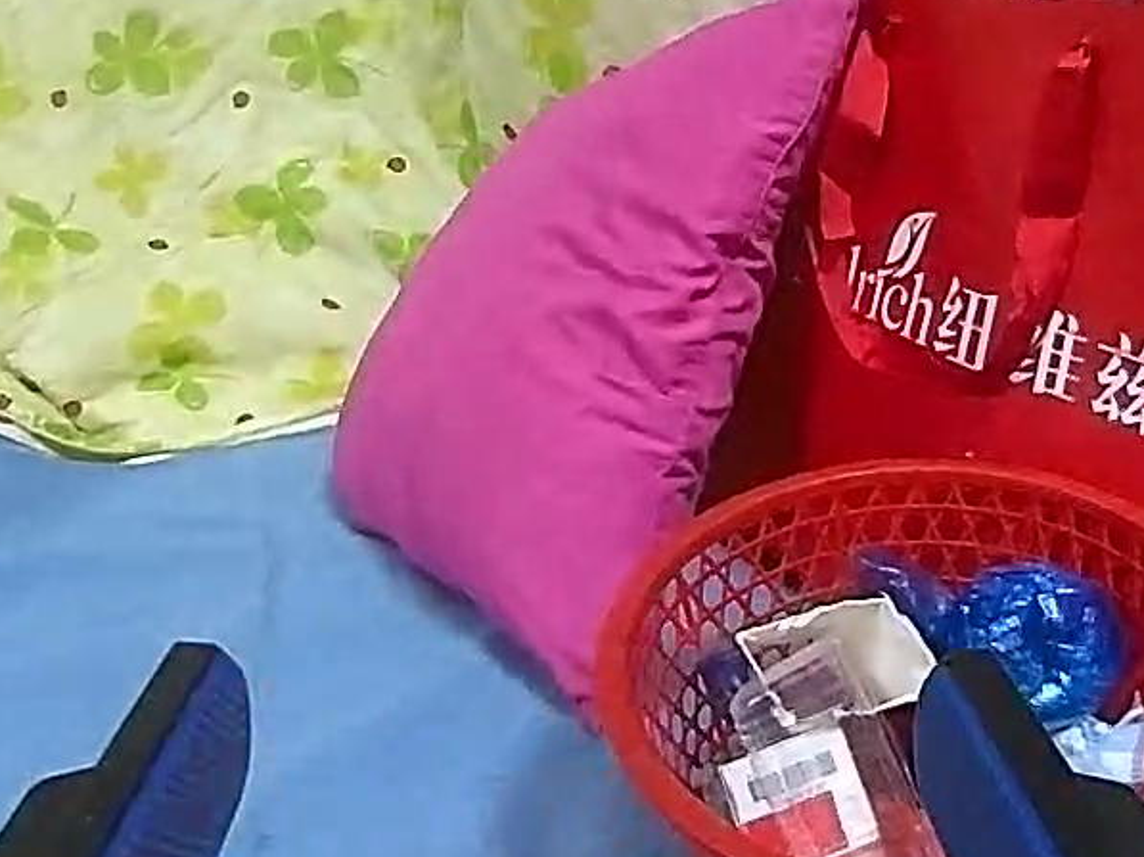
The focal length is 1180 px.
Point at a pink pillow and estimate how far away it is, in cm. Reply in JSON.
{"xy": [535, 407], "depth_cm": 60.0}
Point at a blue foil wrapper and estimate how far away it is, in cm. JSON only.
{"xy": [1026, 614], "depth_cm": 41.8}
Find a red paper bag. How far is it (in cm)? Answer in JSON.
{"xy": [1068, 225], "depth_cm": 46.8}
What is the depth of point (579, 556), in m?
0.58
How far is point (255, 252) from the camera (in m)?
1.16
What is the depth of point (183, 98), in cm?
119.1
